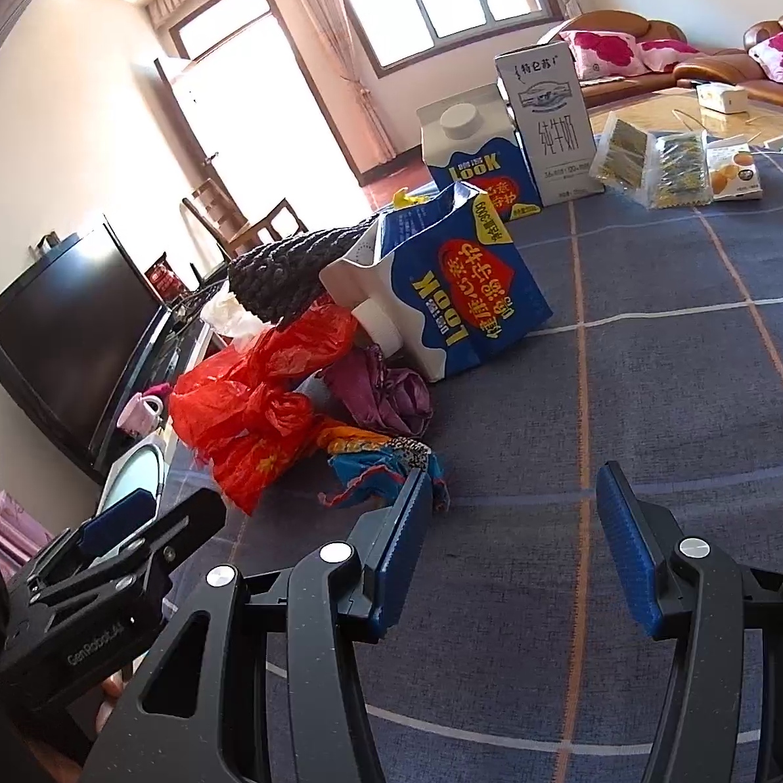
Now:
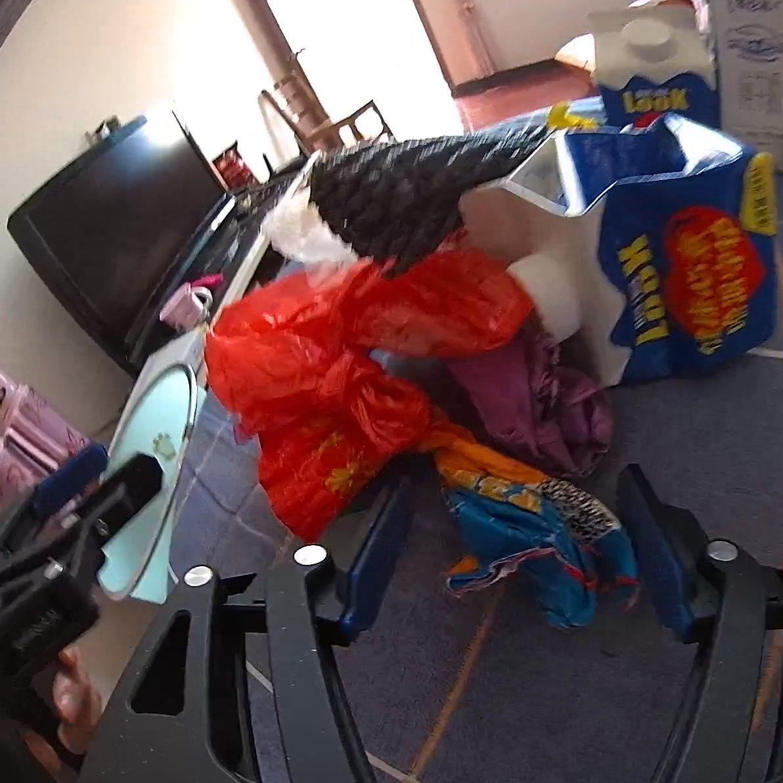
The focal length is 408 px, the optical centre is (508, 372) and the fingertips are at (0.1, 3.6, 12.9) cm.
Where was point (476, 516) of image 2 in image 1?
[343, 462]
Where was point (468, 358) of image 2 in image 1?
[327, 369]
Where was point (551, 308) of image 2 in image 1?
[379, 331]
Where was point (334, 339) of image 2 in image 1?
[254, 378]
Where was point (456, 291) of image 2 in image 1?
[320, 330]
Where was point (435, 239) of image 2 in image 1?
[306, 302]
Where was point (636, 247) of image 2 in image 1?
[427, 280]
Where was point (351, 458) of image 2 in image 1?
[272, 452]
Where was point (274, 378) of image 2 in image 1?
[218, 409]
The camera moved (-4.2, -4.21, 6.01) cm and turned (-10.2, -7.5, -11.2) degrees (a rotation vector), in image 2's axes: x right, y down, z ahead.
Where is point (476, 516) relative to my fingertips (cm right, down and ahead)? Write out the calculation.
In image 1: (343, 462)
Lens distortion: small
Corrected for the turn = (343, 462) rotated by (10.2, 7.5, 11.2) degrees = (398, 360)
Disparity in y = 360 - 516 = -156 px
Pixels from centre = 360 - 372 = -12 px
Depth = (focal length * move down - pixels from centre * move ahead) / disparity = (408 * (-4.21) - (-12) * 6.01) / (-156) = (-1717.68 - (-72.12)) / (-156) = -1645.56 / (-156) = 10.5 cm
Right of the camera ~ -0.9 cm
Down from the camera ~ 3.9 cm
From the fingertips = (right, down, depth) - fingertips = (-0.9, 3.9, 10.5) - (0.1, 3.6, 12.9) = (-1.0, 0.3, -2.4) cm
Between the fingers? yes
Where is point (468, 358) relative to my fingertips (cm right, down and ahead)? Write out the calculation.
In image 1: (327, 369)
Lens distortion: small
Corrected for the turn = (327, 369) rotated by (10.2, 7.5, 11.2) degrees = (395, 268)
Disparity in y = 268 - 358 = -90 px
Pixels from centre = 268 - 372 = -104 px
Depth = (focal length * move down - pixels from centre * move ahead) / disparity = (408 * (-4.21) - (-104) * 6.01) / (-90) = (-1717.68 - (-625.04)) / (-90) = -1092.64 / (-90) = 12.1 cm
Right of the camera = (x - centre x) * depth / focal length = (468 - 508) * 12.1 / 408 = -1.2 cm
Down from the camera = (y - centre y) * depth / focal length = (358 - 372) * 12.1 / 408 = -0.4 cm
From the fingertips = (right, down, depth) - fingertips = (-1.2, -0.4, 12.1) - (0.1, 3.6, 12.9) = (-1.3, -4.0, -0.8) cm
Between the fingers? no
